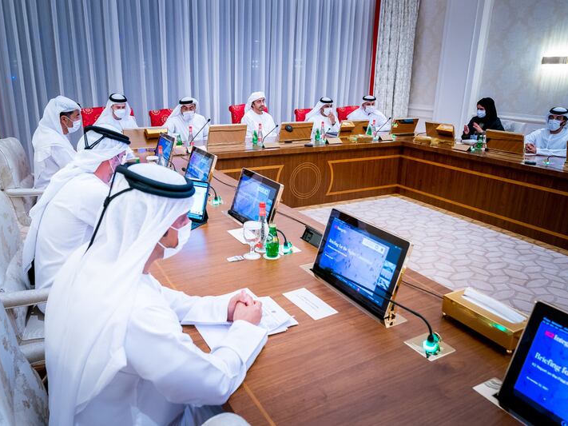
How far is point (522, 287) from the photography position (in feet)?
10.7

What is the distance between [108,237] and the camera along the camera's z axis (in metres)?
1.02

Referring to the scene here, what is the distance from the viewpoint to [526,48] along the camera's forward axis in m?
6.23

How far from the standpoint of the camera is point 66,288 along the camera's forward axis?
1061 mm

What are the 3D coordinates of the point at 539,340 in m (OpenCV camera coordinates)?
(0.61, 0.31, 1.01)

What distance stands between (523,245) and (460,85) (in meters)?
4.02

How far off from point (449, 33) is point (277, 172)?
4.68 meters

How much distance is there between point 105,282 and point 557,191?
4.10m

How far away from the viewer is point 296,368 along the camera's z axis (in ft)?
3.92

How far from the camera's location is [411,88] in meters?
8.21

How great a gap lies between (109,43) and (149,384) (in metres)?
5.74

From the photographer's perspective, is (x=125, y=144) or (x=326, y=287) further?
(x=125, y=144)

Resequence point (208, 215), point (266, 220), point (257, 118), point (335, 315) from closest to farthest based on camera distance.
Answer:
point (335, 315) < point (266, 220) < point (208, 215) < point (257, 118)

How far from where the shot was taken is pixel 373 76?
788 centimetres

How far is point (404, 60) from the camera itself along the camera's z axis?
7.88 meters

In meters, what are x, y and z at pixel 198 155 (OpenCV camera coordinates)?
(-0.60, -0.41, 2.91)

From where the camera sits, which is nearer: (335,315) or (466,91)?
(335,315)

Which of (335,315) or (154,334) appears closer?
(154,334)

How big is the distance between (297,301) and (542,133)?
496cm

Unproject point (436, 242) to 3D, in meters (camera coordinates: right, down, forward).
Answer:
(1.48, 0.29, 4.08)

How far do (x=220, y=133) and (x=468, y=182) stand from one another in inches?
110

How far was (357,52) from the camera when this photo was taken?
7682mm

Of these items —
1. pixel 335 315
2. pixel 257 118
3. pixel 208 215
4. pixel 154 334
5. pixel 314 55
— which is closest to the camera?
pixel 154 334
